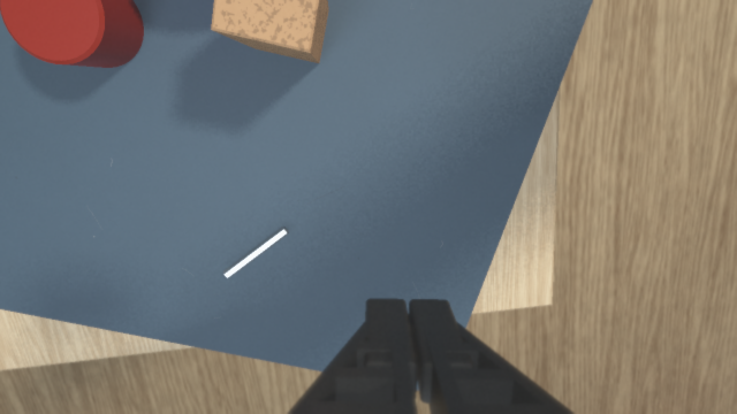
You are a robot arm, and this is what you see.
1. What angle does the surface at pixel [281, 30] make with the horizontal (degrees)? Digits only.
0
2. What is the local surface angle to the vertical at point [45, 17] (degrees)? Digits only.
90
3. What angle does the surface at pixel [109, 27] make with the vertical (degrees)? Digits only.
1
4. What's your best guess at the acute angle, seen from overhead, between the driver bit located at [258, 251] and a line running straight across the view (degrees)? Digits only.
37
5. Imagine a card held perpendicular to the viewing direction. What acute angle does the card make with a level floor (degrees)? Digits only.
17
